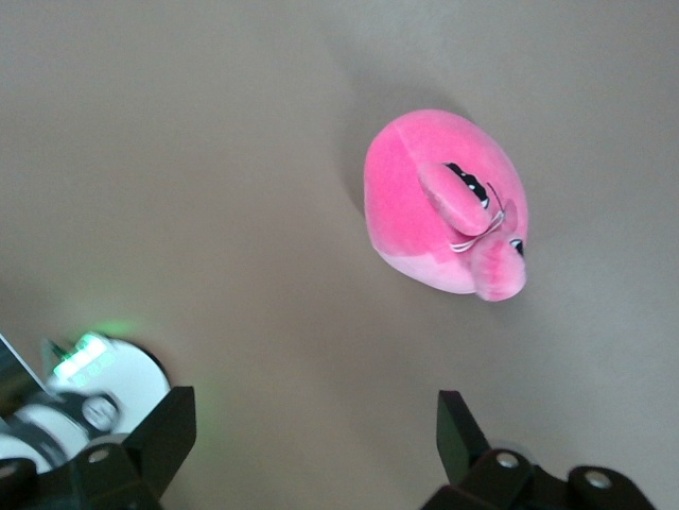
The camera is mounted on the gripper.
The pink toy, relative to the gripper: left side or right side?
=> right
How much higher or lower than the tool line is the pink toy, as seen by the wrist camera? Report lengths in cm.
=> up 8.5 cm
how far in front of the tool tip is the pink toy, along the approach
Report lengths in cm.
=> 11.8 cm
